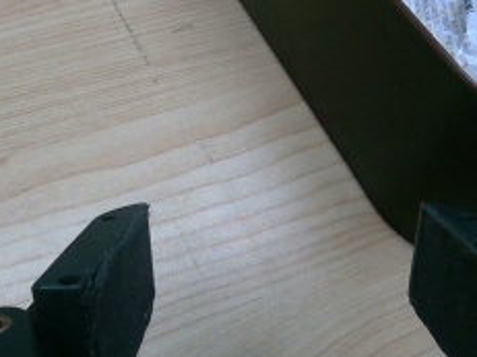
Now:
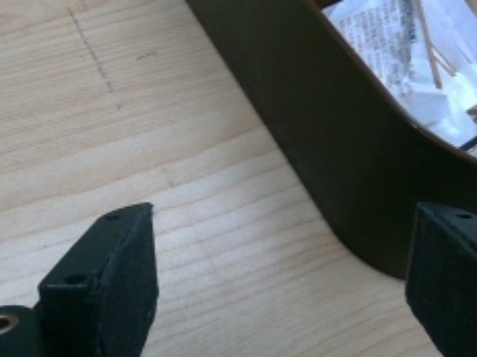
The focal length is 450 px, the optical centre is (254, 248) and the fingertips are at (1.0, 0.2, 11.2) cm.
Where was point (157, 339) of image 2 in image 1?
[199, 317]
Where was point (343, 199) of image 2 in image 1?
[389, 177]
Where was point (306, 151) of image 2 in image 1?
[350, 127]
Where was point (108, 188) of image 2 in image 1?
[146, 163]
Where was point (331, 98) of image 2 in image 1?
[386, 68]
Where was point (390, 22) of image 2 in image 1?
out of view
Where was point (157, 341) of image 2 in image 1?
[199, 319]
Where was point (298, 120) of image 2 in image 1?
[345, 94]
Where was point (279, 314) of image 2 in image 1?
[324, 294]
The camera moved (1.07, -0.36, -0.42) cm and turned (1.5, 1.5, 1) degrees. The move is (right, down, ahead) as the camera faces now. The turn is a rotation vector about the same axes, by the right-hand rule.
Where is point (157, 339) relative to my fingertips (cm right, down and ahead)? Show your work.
Match in image 1: (199, 317)
Lens distortion: small
Without the rotation = (199, 317) rotated by (-1.5, -1.5, -1) degrees = (188, 330)
Disparity in x = 188 - 157 = 31 px
Pixels from centre = 188 - 254 = -66 px
Depth = (focal length × move right - pixels from centre × move ahead) / disparity = (450 × 1.07 - (-66) × (-0.42)) / 31 = (481.5 - 27.72) / 31 = 453.78 / 31 = 14.6 cm
Right of the camera = (x - centre x) × depth / focal length = (157 - 254) × 14.6 / 450 = -3.1 cm
Down from the camera = (y - centre y) × depth / focal length = (339 - 248) × 14.6 / 450 = 3.0 cm
From the fingertips = (right, down, depth) - fingertips = (-3.1, 3.0, 14.6) - (1.0, 0.2, 11.2) = (-4.1, 2.8, 3.4) cm
Between the fingers? no
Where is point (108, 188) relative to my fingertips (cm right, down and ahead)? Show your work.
Match in image 1: (146, 163)
Lens distortion: small
Without the rotation = (146, 163) rotated by (-1.5, -1.5, -1) degrees = (133, 177)
Disparity in x = 133 - 108 = 25 px
Pixels from centre = 133 - 254 = -121 px
Depth = (focal length × move right - pixels from centre × move ahead) / disparity = (450 × 1.07 - (-121) × (-0.42)) / 25 = (481.5 - 50.82) / 25 = 430.68 / 25 = 17.2 cm
Right of the camera = (x - centre x) × depth / focal length = (108 - 254) × 17.2 / 450 = -5.6 cm
Down from the camera = (y - centre y) × depth / focal length = (188 - 248) × 17.2 / 450 = -2.3 cm
From the fingertips = (right, down, depth) - fingertips = (-5.6, -2.3, 17.2) - (1.0, 0.2, 11.2) = (-6.6, -2.5, 6.0) cm
Between the fingers? no
